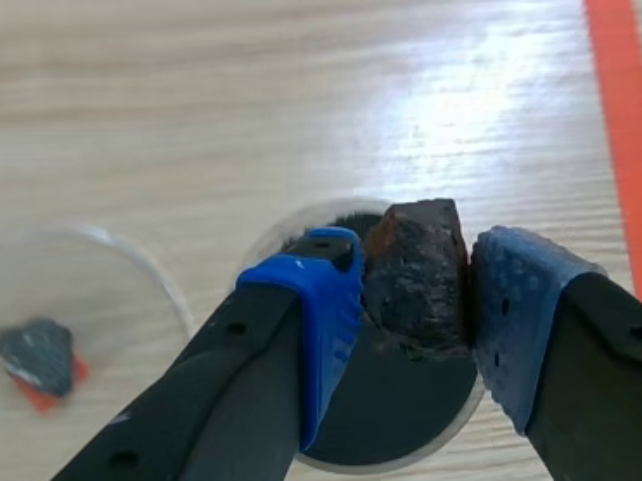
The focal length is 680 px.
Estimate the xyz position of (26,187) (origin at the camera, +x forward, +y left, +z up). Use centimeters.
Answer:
(24.0, 10.1, 1.8)

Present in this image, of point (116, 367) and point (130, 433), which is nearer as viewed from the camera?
point (130, 433)

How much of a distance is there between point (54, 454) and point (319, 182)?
0.410ft

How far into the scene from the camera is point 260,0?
0.256m

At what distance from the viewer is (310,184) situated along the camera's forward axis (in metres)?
0.241

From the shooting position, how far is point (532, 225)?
0.785 feet

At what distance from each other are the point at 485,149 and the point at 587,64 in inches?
2.09

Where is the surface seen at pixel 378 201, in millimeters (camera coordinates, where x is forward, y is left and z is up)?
(240, -20, 14)

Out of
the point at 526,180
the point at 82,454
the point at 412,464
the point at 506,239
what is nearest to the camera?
the point at 82,454

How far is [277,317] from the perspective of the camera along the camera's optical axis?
108mm

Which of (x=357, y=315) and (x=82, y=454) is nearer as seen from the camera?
(x=82, y=454)

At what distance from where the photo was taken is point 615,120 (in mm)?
248

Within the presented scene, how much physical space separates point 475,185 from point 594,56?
7.0 centimetres

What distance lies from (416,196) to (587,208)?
0.062 metres

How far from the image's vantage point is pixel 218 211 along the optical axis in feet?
0.784

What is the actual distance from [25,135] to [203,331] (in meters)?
0.170

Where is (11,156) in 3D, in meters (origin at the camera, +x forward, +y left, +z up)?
(0.243, 0.107, 0.029)

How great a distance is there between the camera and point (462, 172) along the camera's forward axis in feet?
0.797

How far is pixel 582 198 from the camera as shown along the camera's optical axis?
0.241 m

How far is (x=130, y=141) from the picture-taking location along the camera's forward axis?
24.4cm

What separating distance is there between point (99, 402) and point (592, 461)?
6.63 inches

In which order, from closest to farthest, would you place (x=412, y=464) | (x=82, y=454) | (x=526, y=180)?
(x=82, y=454), (x=412, y=464), (x=526, y=180)

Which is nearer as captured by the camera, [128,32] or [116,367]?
[116,367]
